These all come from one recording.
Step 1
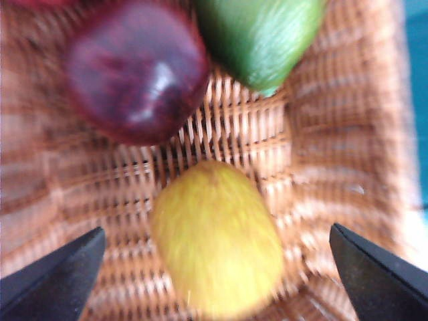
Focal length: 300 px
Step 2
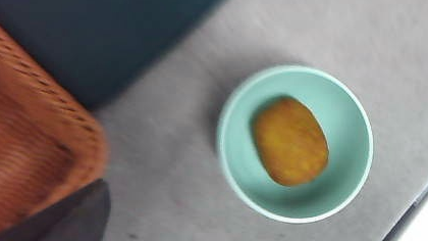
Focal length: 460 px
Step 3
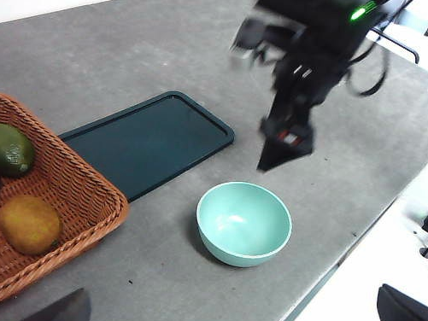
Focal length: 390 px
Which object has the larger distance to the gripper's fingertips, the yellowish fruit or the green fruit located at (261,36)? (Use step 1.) green fruit
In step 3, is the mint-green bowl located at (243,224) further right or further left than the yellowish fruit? right
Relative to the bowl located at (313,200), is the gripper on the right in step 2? no
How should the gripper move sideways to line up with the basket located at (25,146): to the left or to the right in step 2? left
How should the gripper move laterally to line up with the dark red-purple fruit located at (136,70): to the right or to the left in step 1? left
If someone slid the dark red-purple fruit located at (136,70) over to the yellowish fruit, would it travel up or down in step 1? down
